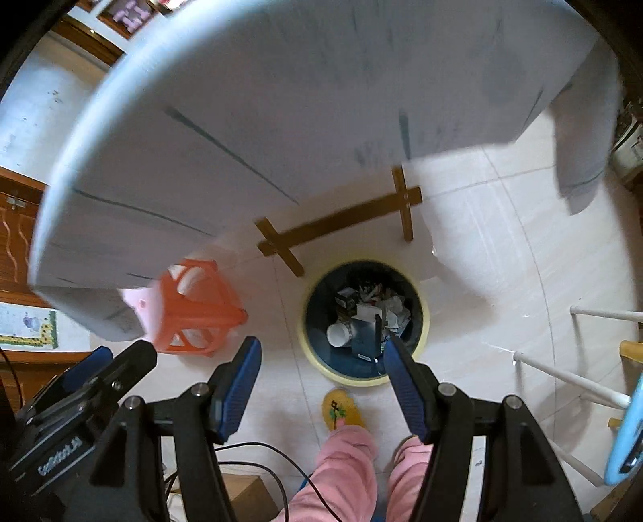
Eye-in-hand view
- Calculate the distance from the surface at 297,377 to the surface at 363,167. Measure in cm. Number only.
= 66.5
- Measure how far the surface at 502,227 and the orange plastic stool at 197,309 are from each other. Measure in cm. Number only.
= 89.0
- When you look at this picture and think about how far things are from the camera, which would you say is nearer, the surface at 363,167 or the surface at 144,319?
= surface at 363,167
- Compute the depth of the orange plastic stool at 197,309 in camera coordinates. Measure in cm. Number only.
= 59.7
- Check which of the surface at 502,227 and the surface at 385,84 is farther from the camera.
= surface at 502,227
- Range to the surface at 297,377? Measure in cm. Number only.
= 69.7
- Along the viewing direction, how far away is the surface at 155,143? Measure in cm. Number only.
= 9.0
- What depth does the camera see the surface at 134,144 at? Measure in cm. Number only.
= 8.4
